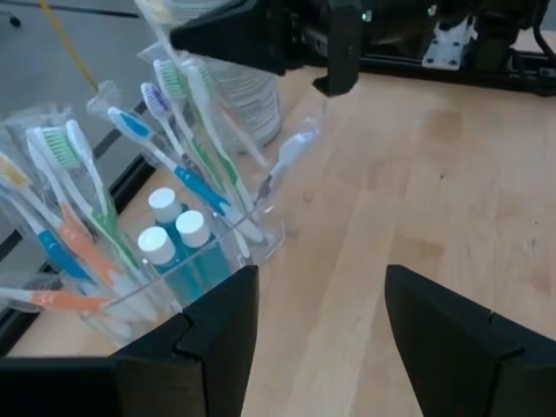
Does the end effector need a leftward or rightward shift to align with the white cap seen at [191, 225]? left
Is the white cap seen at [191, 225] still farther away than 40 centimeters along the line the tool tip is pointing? nope
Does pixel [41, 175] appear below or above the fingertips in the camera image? above
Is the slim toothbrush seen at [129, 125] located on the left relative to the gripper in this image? yep
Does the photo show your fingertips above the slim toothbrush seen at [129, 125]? nope
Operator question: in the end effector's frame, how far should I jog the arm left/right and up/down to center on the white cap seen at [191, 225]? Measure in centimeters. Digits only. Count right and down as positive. (-8.2, 5.1)
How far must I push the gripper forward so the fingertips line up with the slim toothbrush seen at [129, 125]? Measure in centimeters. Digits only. 17.7
